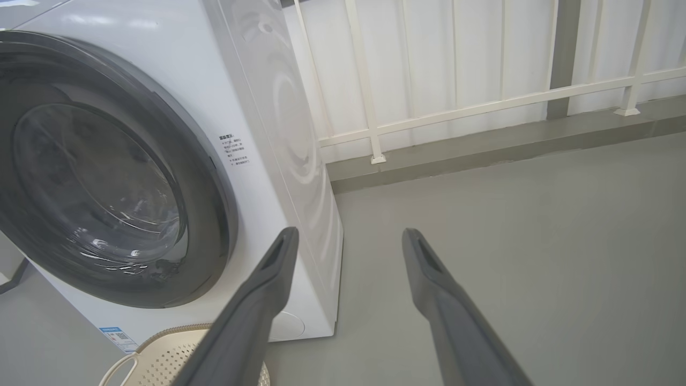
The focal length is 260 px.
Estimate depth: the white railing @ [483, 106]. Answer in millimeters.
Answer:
Approximately 1028 mm
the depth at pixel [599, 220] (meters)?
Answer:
Approximately 0.645 m
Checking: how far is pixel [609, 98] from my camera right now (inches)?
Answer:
Approximately 41.1 in
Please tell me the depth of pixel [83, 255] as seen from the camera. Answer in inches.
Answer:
Approximately 18.9 in
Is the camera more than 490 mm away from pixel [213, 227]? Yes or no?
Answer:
No
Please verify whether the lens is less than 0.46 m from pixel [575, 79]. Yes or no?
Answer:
No
